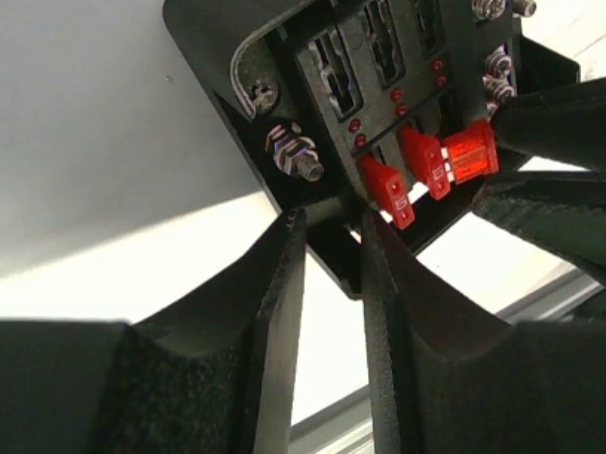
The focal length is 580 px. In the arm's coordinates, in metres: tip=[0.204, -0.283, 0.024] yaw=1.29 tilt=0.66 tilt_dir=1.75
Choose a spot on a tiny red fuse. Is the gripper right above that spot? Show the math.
Tiny red fuse: pixel (473, 158)
Where the gripper would land: (308, 216)
Offset right in the image ≈ 0.041 m
Offset up in the image ≈ 0.012 m
Image right, in the arm's axes = (cos(yaw), sin(yaw)) = (cos(1.29), sin(1.29)) = (0.277, 0.961)
Image up, in the arm's axes = (-sin(yaw), cos(yaw)) = (-0.961, 0.277)
Move = offset right × image right + offset up × image up = 0.041 × (0.277, 0.961) + 0.012 × (-0.961, 0.277) = (0.000, 0.043) m
New position = tip + move = (0.204, -0.283) + (0.000, 0.043) = (0.204, -0.240) m
Length of the move = √(0.000² + 0.043²) = 0.043 m
Lined up (within 0.02 m)? 0.043 ≥ 0.02, so no
